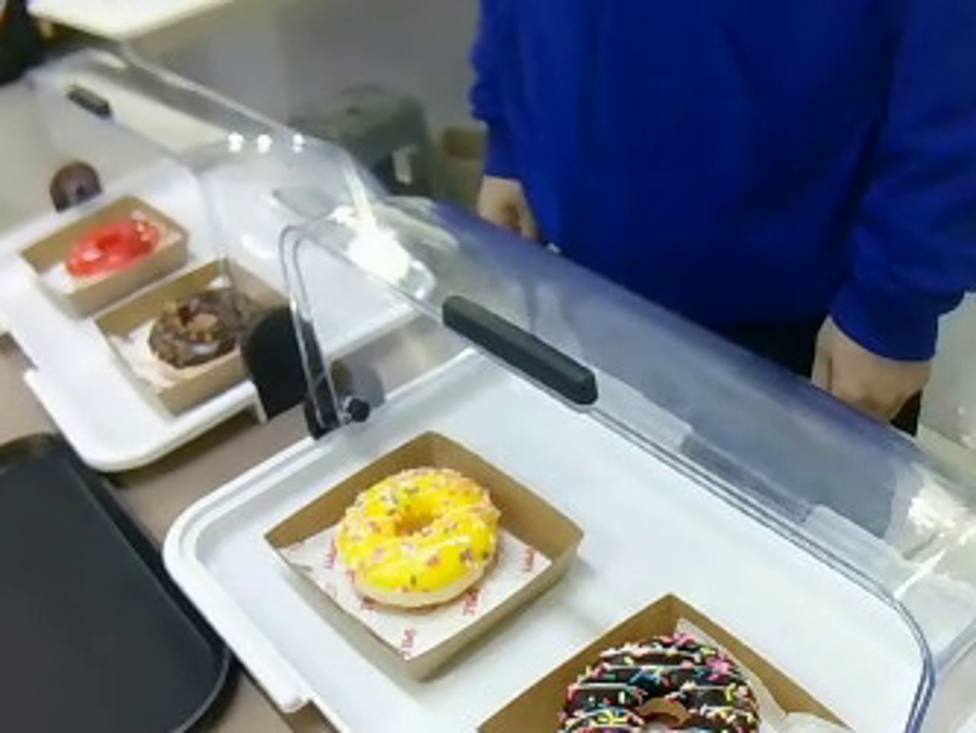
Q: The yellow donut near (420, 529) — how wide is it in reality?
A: 8.7cm.
